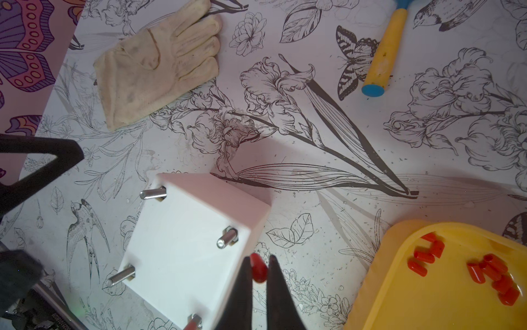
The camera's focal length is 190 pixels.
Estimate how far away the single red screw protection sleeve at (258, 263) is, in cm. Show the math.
Real size ≈ 1.4 cm
Edge pixels: (257, 253), (261, 283)
Size in pixels = √((261 - 257)² + (283 - 253)²) = 30 px
Depth = focal length × real size / size in pixels = 190 × 1.4 / 30 = 8.9 cm
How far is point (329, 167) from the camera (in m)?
0.249
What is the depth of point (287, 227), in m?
0.257
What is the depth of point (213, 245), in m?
0.163
